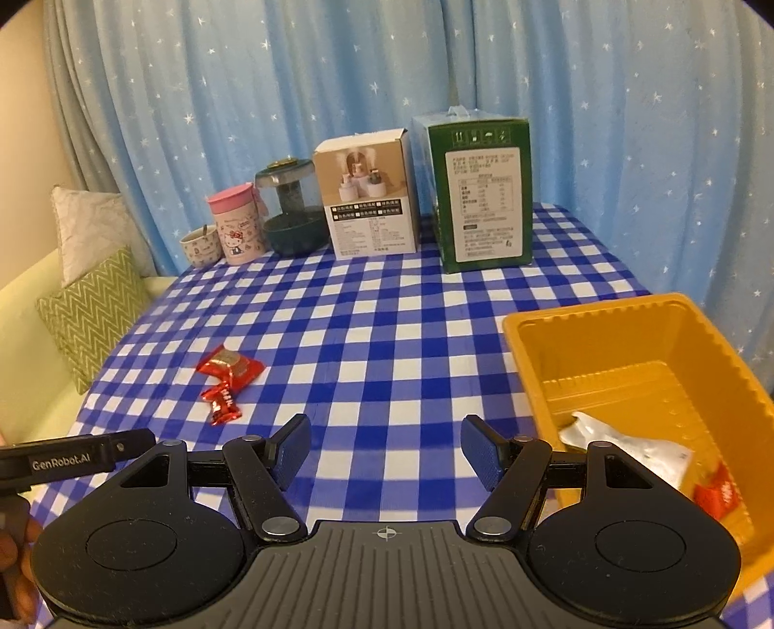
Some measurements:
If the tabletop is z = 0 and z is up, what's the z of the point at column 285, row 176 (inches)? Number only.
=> 5.4
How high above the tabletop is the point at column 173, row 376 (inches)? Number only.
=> 0.0
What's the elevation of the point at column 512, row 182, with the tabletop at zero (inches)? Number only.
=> 4.7
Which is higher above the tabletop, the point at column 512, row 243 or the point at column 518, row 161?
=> point at column 518, row 161
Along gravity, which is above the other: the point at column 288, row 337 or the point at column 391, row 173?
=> point at column 391, row 173
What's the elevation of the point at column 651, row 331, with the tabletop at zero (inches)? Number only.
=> 1.4
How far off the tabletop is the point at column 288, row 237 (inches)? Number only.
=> 1.4
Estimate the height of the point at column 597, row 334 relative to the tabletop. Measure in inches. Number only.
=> 1.6
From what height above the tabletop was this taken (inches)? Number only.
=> 9.9
